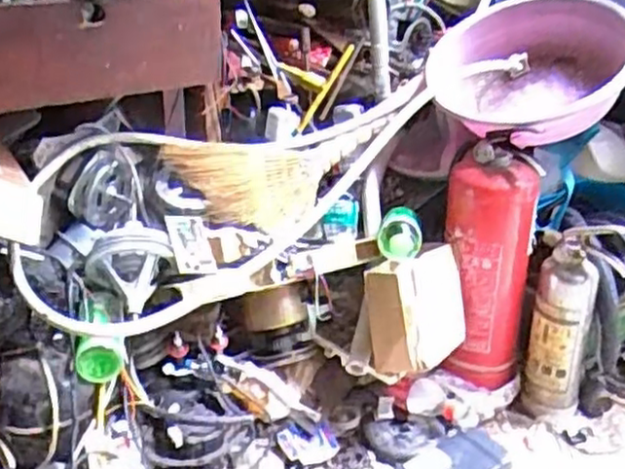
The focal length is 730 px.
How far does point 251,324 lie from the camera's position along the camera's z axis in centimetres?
123.5

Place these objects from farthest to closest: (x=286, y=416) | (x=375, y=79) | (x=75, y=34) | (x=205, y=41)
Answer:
1. (x=375, y=79)
2. (x=286, y=416)
3. (x=205, y=41)
4. (x=75, y=34)

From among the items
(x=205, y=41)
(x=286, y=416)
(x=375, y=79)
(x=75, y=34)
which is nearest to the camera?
(x=75, y=34)

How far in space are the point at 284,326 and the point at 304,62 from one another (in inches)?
20.32

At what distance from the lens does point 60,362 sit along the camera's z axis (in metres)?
1.074

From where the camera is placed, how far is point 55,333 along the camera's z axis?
106.6 centimetres

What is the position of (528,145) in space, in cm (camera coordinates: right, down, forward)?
(35.5, -14.8, 121.8)

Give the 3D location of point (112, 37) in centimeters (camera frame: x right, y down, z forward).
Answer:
(-27.9, -27.5, 98.4)

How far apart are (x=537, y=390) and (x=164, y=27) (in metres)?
0.877

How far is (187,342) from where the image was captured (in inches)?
46.19

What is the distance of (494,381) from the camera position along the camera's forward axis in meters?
1.321

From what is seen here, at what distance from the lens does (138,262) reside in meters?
1.085

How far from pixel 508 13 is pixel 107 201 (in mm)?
825

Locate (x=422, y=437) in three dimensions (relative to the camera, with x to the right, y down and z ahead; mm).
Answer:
(179, 332, 1242)

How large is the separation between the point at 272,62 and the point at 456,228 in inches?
18.33

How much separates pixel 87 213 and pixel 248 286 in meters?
0.297

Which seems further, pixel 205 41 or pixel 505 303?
pixel 505 303

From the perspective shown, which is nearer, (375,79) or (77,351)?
(77,351)

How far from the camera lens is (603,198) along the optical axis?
1.415 m

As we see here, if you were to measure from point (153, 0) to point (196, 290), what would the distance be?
17.03 inches

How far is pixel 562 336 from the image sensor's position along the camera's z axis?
124.6 centimetres

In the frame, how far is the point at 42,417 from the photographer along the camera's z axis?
1.051 m

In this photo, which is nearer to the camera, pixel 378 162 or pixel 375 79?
pixel 378 162
